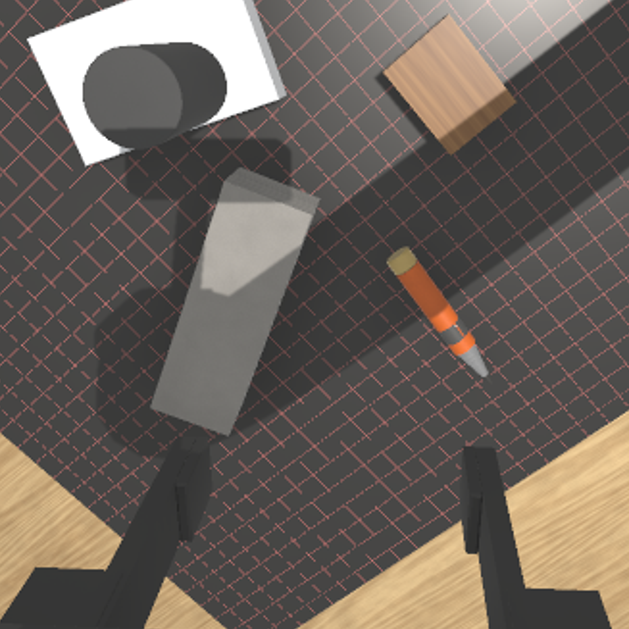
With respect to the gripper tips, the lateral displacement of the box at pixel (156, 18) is 0.111 m to the left.
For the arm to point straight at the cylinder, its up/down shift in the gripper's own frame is 0.060 m up.
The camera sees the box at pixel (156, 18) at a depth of 0.354 m.
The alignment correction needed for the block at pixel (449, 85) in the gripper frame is 0.038 m to the right and 0.057 m up.
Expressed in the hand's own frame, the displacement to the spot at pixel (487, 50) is 0.060 m to the right, 0.073 m up and 0.276 m forward.
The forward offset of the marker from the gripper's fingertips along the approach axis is 0.259 m.
